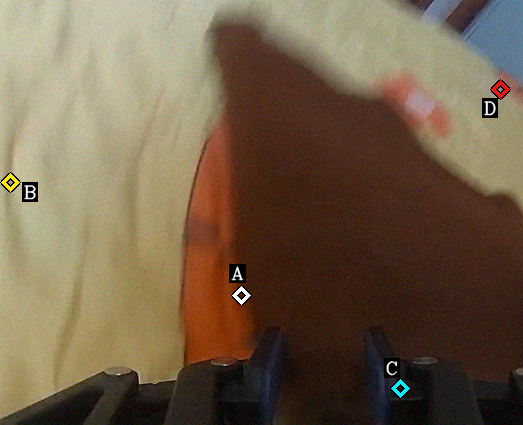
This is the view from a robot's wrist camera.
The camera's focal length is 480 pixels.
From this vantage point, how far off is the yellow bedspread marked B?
7.6 inches.
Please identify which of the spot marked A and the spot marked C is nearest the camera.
The spot marked C.
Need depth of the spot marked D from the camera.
27.2 inches.
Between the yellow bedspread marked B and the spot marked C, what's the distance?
7.0 inches.
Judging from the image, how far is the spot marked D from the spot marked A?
26.1 inches.
